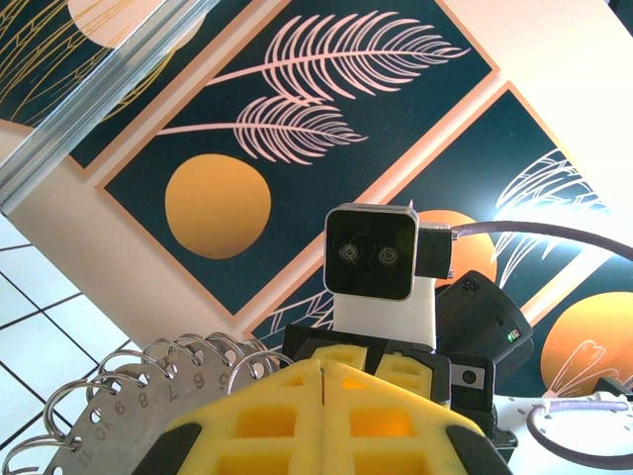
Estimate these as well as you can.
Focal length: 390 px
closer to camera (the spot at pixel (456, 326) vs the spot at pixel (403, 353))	spot at pixel (403, 353)
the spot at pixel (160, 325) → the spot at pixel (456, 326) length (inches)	21.9
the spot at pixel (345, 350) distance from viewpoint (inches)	6.2
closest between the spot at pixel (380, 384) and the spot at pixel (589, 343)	spot at pixel (380, 384)
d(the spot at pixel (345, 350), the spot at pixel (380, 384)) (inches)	3.2
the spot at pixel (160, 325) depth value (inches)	26.1
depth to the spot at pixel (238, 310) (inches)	27.0
